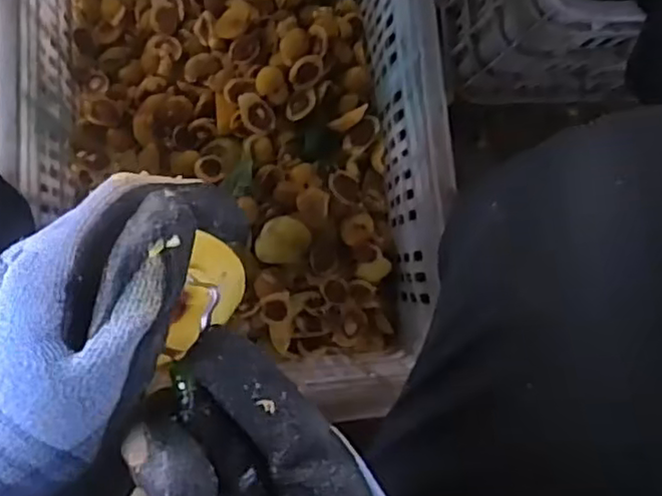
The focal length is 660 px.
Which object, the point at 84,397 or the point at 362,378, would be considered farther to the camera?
the point at 362,378

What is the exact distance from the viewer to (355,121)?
0.638m

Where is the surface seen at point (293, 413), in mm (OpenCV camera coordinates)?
(-14, 54, 233)

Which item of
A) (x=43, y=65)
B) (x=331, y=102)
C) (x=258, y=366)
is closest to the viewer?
(x=258, y=366)

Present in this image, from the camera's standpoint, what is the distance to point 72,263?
0.218 m

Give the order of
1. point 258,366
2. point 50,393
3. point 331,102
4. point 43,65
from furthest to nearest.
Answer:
point 331,102 → point 43,65 → point 258,366 → point 50,393

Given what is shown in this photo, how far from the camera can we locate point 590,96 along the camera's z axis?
784 mm

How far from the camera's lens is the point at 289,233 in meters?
0.612

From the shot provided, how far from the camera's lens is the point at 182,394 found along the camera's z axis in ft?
0.768

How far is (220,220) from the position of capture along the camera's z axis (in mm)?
253

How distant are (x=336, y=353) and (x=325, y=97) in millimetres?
249

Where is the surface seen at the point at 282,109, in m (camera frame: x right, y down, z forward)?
(-0.050, -0.139, 0.648)

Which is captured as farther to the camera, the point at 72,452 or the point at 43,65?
the point at 43,65

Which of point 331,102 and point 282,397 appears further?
point 331,102

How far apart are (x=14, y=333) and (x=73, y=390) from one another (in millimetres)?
28

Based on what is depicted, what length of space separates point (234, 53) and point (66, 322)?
0.489 m

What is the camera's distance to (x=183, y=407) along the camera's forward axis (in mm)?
233

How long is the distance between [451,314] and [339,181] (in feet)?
0.936

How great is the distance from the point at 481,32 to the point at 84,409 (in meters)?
0.598

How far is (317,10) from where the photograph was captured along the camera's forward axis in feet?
2.186

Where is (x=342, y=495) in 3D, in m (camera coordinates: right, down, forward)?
(0.002, 0.079, 0.233)

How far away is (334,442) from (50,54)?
476mm

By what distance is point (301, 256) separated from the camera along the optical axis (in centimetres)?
61.4
